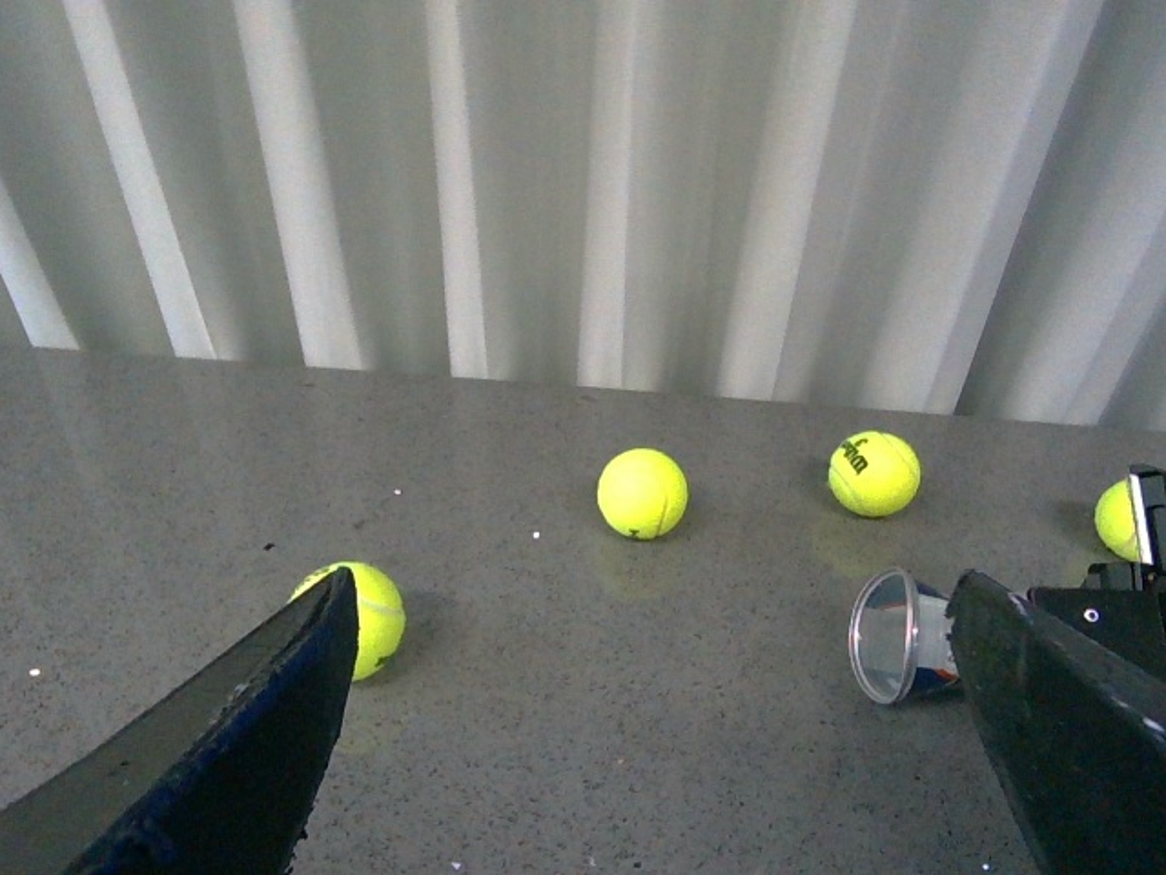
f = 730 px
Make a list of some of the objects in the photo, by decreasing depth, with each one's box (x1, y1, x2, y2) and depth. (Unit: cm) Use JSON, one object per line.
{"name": "yellow tennis ball", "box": [829, 430, 922, 518], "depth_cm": 56.0}
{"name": "yellow tennis ball", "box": [598, 448, 689, 540], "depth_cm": 52.1}
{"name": "metal cup", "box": [849, 567, 958, 705], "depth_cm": 40.4}

